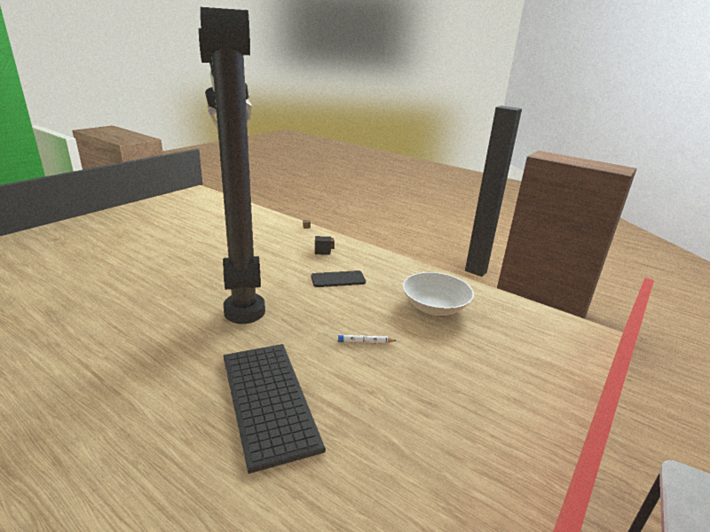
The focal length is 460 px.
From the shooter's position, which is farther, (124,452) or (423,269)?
(423,269)

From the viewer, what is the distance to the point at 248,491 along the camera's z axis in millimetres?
704

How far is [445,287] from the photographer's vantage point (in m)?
1.26

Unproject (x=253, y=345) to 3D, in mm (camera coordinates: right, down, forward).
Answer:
(-228, 178, 1024)

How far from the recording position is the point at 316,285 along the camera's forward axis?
1.26 meters

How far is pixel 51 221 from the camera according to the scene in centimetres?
154.8

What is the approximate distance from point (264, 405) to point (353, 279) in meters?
0.53

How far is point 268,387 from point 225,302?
30.6cm

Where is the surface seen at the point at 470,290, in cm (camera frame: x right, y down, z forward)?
(30.3, 6.4, 119.4)

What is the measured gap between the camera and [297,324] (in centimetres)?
110.3

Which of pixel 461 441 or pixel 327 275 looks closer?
pixel 461 441

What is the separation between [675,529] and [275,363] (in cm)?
104.5

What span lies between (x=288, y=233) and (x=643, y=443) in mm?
1724

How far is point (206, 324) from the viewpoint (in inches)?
42.62

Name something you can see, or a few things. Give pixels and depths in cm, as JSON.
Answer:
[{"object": "marker", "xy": [365, 339], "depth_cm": 104.5}, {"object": "bowl", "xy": [437, 293], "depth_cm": 125.6}, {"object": "block", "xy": [322, 245], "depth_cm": 143.5}, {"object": "phone", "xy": [337, 278], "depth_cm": 130.0}]

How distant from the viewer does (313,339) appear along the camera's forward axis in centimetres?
105.7

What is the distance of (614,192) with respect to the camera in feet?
7.62

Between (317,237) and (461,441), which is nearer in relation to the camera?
(461,441)
